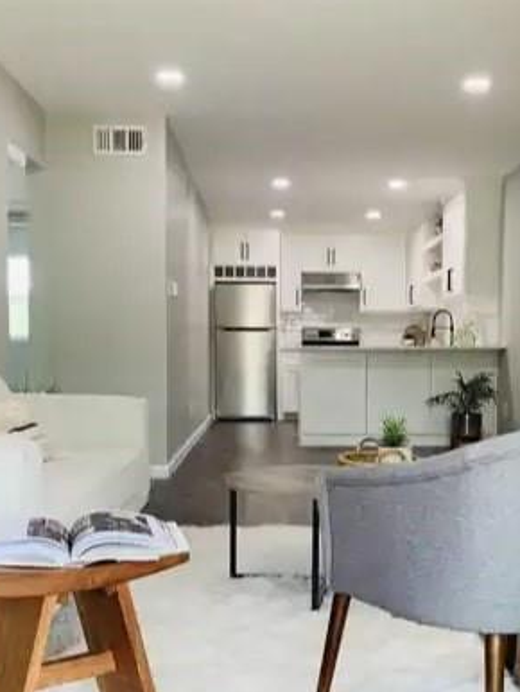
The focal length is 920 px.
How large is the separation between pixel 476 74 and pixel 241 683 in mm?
3794

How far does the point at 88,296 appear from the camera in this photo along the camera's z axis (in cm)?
620

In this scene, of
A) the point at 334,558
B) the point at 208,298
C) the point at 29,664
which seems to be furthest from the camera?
the point at 208,298

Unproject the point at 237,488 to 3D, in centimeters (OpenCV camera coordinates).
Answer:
(-8, 51, 325)

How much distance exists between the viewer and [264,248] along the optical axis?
11646 mm

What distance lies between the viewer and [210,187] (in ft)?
28.5

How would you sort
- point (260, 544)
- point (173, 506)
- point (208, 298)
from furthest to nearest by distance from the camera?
1. point (208, 298)
2. point (173, 506)
3. point (260, 544)

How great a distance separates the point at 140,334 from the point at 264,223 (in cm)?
523

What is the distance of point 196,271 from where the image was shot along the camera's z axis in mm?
8866

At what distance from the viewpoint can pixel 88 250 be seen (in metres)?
6.19

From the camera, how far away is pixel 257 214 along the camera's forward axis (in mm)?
10463

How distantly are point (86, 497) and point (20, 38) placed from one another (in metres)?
2.60

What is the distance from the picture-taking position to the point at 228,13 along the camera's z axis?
13.8 ft

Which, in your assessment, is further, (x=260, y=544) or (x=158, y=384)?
(x=158, y=384)

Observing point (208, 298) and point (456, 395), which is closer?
point (456, 395)

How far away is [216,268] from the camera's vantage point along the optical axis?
456 inches

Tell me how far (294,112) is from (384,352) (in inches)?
110

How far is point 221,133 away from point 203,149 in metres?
0.59

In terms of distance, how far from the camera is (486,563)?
1.74 metres

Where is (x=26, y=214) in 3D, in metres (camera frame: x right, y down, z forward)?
(-1.53, -0.85, 6.26)

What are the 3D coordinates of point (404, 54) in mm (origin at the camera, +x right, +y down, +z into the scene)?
(726, -1451, 4695)

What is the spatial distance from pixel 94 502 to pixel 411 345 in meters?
5.80

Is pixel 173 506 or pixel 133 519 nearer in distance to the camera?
pixel 133 519
